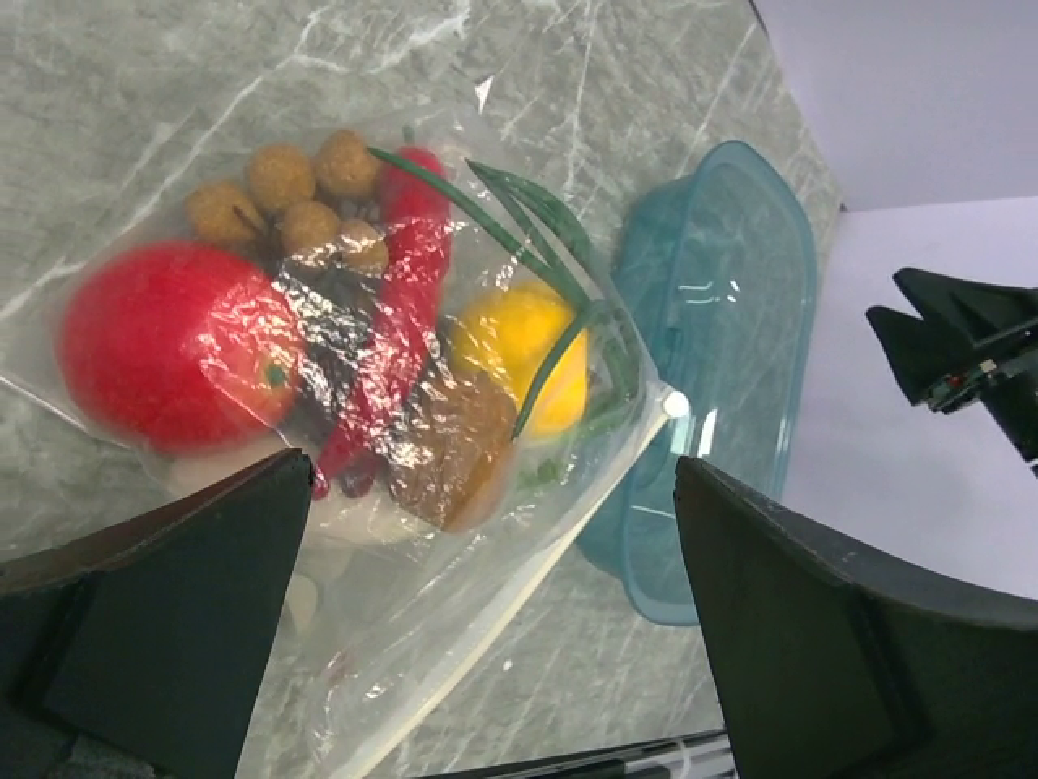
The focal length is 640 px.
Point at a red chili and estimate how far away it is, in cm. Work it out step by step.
Position in the image: (416, 211)
Edge pixels: (360, 475), (423, 181)
Size in the image = √((423 − 360)² + (475 − 181)²) = 301 px
Actual size ≈ 12.1 cm
Distance from the camera = focal length × actual size ÷ size in the image = 640 × 12.1 ÷ 301 = 25.7 cm
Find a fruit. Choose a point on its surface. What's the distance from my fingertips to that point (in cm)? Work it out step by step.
Where the fingertips would meet: pixel (491, 469), depth ≈ 14.9 cm
Fruit: pixel (179, 348), depth ≈ 21.0 cm
Ahead = object depth − fingertip depth = 21.0 − 14.9 = 6.1 cm
Right of the fingertips ≈ -10.6 cm
Down from the fingertips ≈ -3.3 cm
Straight-line distance = √(ahead² + right² + down²) = √(6.1² + (-10.6)² + (-3.3)²) = 12.7 cm
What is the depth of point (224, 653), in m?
0.107
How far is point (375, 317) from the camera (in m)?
0.243
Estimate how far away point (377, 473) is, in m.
0.250
